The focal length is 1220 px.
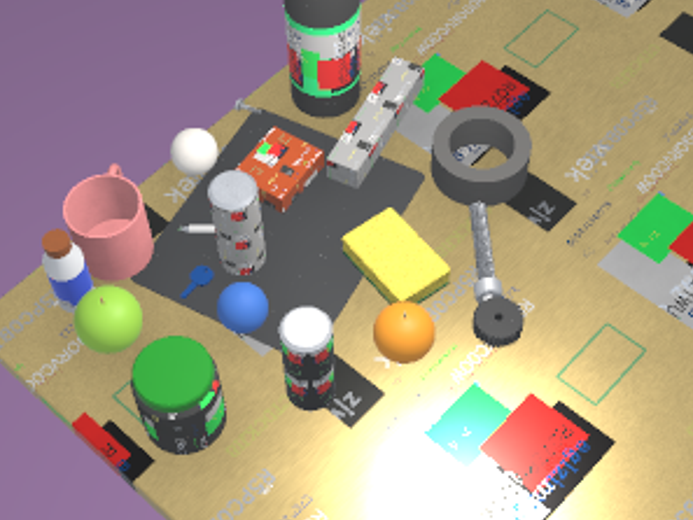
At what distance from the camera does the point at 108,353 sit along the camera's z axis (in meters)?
1.309

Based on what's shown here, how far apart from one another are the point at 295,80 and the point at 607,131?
384 millimetres

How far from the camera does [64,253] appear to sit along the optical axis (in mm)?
1282

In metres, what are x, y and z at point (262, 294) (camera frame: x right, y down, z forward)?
(-0.092, 0.038, 1.321)

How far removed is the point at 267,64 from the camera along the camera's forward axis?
2435mm

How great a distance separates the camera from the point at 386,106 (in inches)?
58.27

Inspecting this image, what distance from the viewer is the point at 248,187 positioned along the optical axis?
4.234 feet

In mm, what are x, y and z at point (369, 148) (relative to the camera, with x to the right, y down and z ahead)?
(27, -132, 1444)

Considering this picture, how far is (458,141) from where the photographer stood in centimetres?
147.3

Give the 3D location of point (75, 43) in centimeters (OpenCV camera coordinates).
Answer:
(-55.6, -44.6, 247.9)

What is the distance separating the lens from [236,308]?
4.274 ft

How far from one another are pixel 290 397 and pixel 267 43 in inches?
52.15

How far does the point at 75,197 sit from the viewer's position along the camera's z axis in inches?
53.65

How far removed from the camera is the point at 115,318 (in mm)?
1285
